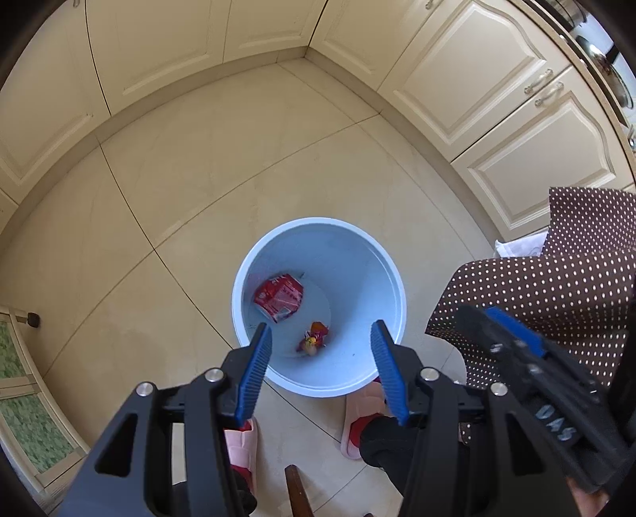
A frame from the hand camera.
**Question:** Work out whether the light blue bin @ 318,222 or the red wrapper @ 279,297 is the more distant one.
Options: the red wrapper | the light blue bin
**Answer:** the red wrapper

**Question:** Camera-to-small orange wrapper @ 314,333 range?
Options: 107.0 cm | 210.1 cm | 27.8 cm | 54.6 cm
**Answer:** 54.6 cm

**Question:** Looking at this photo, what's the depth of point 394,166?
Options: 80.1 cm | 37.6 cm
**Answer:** 80.1 cm

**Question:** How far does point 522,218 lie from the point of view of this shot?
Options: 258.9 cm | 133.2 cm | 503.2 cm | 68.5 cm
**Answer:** 68.5 cm

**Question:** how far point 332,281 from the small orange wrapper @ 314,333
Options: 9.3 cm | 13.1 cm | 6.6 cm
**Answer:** 13.1 cm

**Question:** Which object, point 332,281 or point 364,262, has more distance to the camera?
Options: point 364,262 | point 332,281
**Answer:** point 332,281

